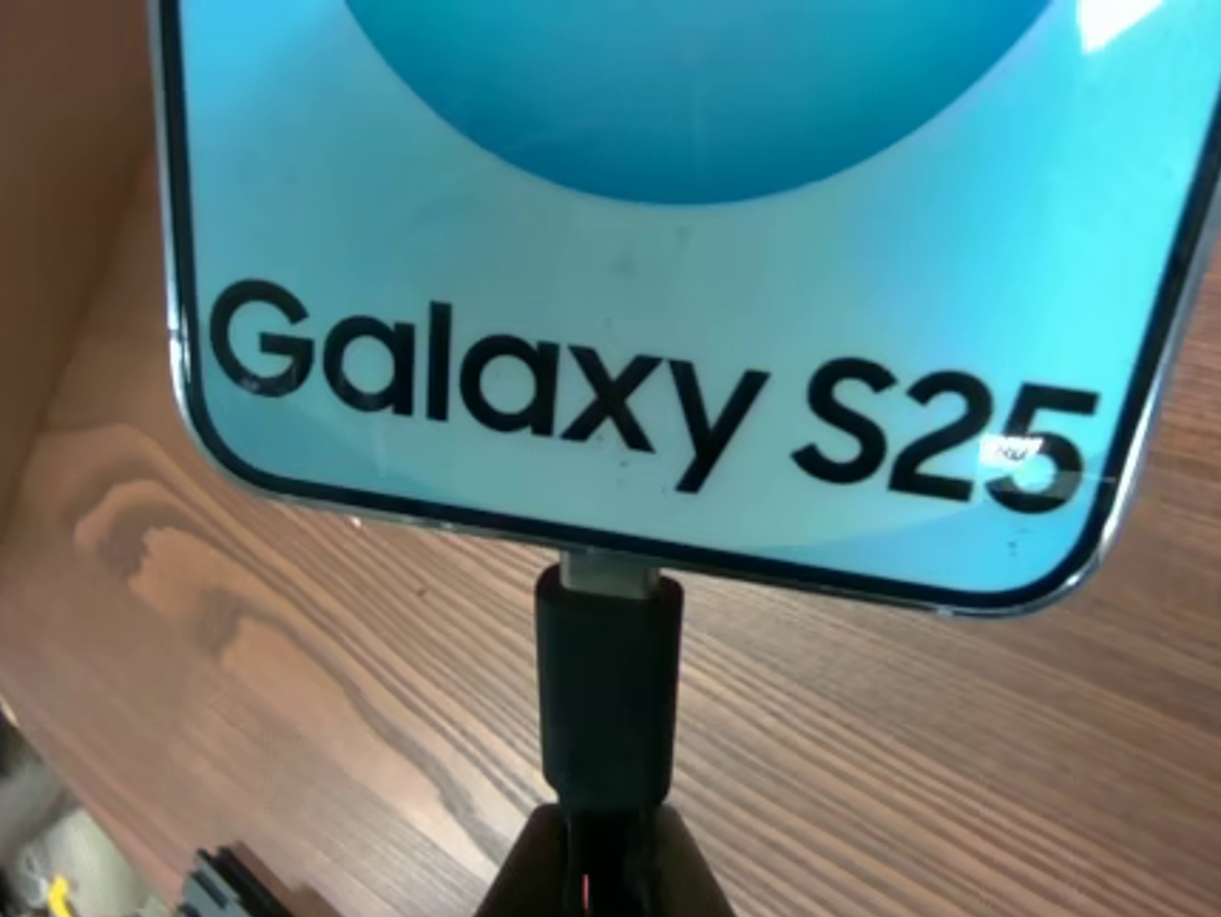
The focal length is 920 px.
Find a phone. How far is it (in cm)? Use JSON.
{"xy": [688, 282], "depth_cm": 6.3}
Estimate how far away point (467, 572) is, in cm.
46.3
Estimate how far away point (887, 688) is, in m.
0.34
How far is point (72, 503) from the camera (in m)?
0.70
